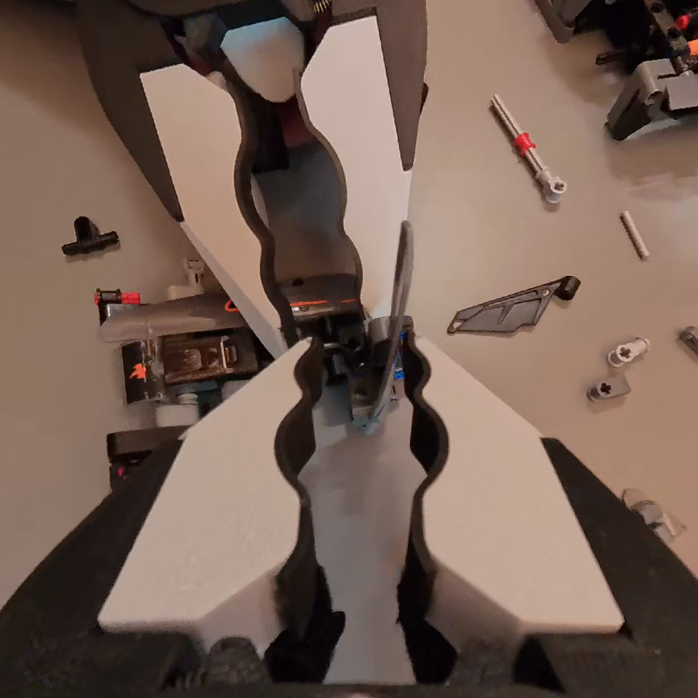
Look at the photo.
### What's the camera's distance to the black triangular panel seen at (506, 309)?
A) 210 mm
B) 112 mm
A

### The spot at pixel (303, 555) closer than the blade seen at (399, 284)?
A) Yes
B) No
A

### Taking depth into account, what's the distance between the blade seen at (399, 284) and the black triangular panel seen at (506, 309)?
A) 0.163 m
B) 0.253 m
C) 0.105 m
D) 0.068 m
D

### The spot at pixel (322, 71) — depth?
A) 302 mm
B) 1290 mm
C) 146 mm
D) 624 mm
C

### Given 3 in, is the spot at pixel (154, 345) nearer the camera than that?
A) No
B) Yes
A

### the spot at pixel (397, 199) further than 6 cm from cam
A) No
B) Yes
B

